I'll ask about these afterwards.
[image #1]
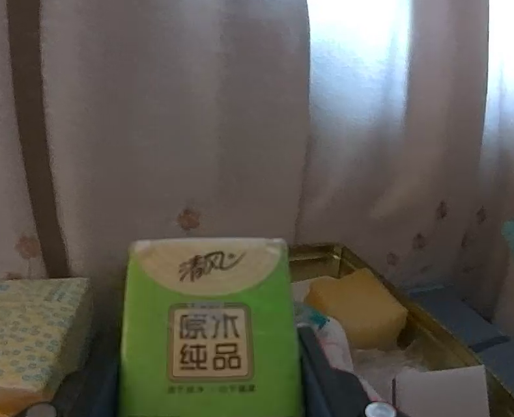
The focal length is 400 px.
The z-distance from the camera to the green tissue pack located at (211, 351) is 9 centimeters.
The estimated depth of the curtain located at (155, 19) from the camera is 24 centimeters.
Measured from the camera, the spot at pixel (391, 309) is 27 centimeters away.
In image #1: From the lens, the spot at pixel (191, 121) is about 28 centimeters away.
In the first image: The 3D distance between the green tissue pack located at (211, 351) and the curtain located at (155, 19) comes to 23 centimeters.
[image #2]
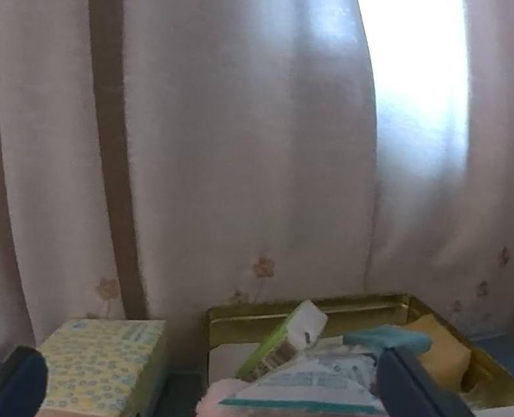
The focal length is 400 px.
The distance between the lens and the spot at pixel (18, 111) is 26 centimeters.
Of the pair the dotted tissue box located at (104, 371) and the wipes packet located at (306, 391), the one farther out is the dotted tissue box.
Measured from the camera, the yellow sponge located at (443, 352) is 25 centimeters away.
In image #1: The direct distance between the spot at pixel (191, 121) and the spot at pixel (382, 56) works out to 16 centimeters.
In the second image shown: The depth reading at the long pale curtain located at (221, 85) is 28 centimeters.
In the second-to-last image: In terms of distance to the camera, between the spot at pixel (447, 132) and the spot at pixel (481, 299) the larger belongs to the spot at pixel (481, 299).
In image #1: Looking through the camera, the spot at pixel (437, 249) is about 38 centimeters away.
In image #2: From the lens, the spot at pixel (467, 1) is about 28 centimeters away.
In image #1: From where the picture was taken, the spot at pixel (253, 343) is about 10 centimeters away.
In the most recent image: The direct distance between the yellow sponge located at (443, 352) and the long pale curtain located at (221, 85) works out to 25 centimeters.
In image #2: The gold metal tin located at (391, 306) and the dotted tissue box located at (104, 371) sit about 26 centimeters from each other.
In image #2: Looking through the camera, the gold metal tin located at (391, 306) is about 36 centimeters away.
